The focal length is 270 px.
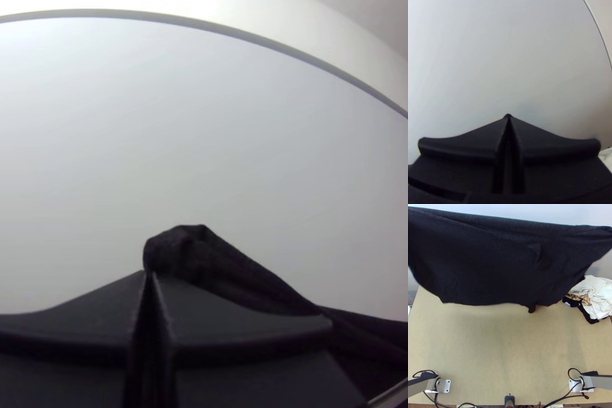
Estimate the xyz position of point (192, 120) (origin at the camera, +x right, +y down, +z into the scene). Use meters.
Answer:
(-0.019, -0.173, 0.536)

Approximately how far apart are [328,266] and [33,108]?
2.488 feet

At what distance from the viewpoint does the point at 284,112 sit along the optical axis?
0.604 m

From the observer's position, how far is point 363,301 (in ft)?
1.971

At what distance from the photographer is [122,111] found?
1.640ft

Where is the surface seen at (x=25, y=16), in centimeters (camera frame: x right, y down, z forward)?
(-46.0, -54.3, 47.5)

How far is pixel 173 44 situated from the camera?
558mm

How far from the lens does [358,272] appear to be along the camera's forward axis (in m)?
0.604

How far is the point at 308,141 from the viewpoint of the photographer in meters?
0.609

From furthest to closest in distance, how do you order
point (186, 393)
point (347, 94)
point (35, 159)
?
point (347, 94) > point (35, 159) > point (186, 393)

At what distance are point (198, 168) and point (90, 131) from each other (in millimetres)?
229

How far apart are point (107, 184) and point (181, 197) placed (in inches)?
5.60

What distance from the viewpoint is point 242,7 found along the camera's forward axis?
63.6 cm

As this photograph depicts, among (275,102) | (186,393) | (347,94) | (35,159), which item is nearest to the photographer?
(186,393)

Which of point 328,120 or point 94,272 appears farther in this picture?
point 328,120

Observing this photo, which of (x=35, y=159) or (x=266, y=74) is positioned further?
(x=266, y=74)

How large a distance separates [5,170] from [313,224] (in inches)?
26.74

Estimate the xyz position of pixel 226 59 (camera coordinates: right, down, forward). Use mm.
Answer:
(71, -355, 588)

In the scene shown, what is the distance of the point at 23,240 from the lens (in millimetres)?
417

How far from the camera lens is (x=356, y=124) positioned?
0.675 m

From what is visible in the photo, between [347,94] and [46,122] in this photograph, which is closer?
[46,122]

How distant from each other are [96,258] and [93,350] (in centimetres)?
45.8

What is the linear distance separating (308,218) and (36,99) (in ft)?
2.158
